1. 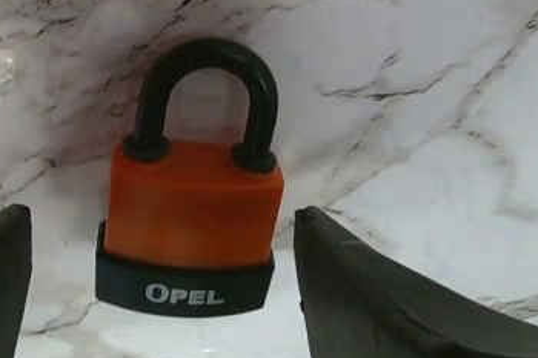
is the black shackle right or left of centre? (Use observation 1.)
Left.
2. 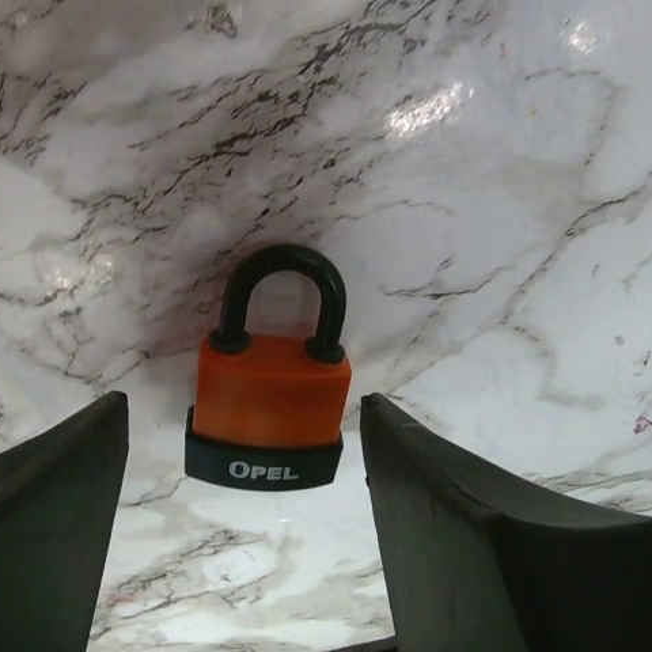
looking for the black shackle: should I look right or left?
Left.
